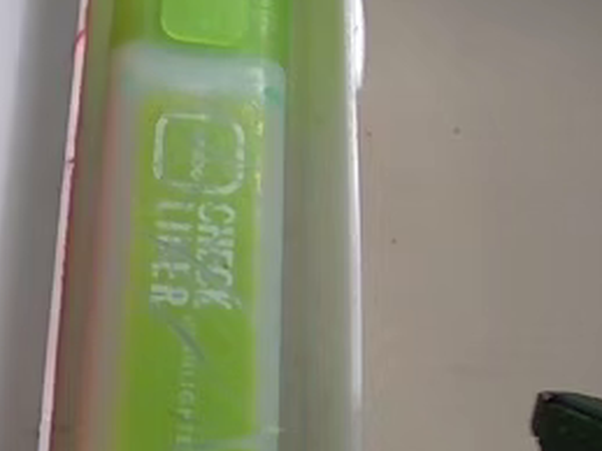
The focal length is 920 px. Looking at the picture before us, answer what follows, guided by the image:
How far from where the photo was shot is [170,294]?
0.389 feet

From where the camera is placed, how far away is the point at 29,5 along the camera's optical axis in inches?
5.56

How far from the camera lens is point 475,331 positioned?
0.142m

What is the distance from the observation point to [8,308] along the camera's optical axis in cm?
12.3

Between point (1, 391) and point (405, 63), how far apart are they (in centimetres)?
8.5

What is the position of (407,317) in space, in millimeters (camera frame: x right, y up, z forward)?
(16, -14, 139)

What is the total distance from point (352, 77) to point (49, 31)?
0.151ft

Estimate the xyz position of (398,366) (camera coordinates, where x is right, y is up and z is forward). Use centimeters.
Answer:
(1.4, -2.1, 13.5)

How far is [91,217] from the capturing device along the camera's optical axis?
12.8 centimetres

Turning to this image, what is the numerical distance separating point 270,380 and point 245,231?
20mm

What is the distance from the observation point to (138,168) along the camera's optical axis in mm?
125

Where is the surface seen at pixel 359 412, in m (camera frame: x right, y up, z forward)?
(0.008, -0.025, 0.123)

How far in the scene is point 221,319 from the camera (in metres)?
0.118

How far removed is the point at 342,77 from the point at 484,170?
3.0 centimetres

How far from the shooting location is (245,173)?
0.128 metres

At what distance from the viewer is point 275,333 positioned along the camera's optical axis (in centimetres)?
12.2
